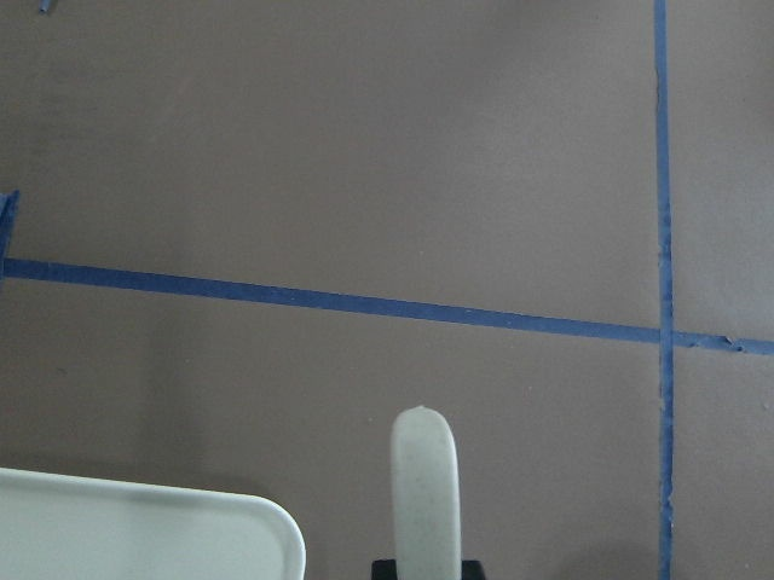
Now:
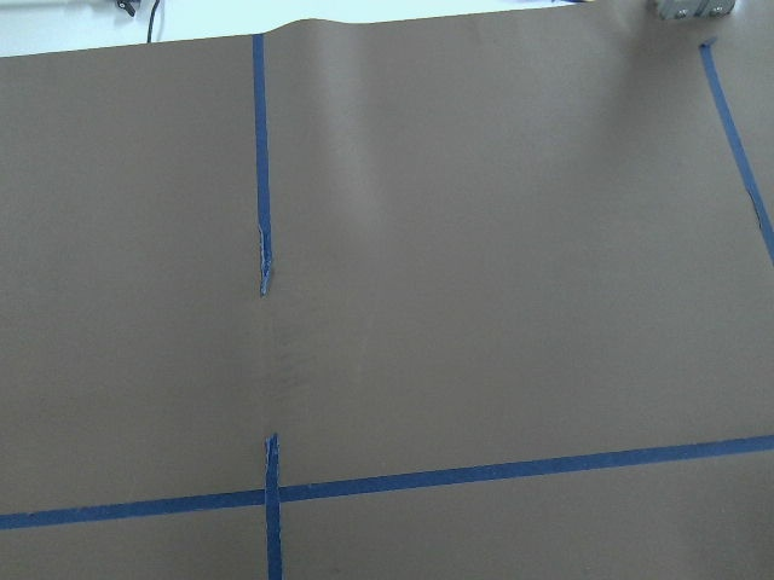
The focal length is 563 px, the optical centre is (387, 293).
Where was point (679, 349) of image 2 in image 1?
[534, 214]
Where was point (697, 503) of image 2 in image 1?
[506, 375]
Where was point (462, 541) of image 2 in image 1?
[233, 366]
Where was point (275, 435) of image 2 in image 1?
[15, 193]
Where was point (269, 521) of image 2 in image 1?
out of view
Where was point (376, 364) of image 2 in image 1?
[177, 139]
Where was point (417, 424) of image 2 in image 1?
[212, 223]
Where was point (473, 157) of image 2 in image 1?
out of view
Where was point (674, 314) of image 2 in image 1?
[540, 176]
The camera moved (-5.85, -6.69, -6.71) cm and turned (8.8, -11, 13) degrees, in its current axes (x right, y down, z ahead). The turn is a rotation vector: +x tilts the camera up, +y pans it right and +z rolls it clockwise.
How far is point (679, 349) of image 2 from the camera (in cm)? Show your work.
Match in image 1: (534, 214)
Lens distortion: small
With the camera's turn undone = (534, 214) rotated by (-8.8, 11, -13) degrees = (640, 253)
Parallax in y = 253 − 349 = -96 px
Pixels from centre = 253 − 293 = -40 px
Depth = (focal length × move down − pixels from centre × move ahead) / parallax = (563 × (-6.69) − (-40) × (-6.71)) / (-96) = (-3766.47 − 268.4) / (-96) = -4034.87 / (-96) = 42.0 cm
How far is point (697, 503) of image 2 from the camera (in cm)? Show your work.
Match in image 1: (506, 375)
Lens distortion: small
With the camera's turn undone = (506, 375) rotated by (-8.8, 11, -13) degrees = (658, 429)
Parallax in y = 429 − 503 = -74 px
Pixels from centre = 429 − 293 = 136 px
Depth = (focal length × move down − pixels from centre × move ahead) / parallax = (563 × (-6.69) − 136 × (-6.71)) / (-74) = (-3766.47 − (-912.56)) / (-74) = -2853.91 / (-74) = 38.6 cm
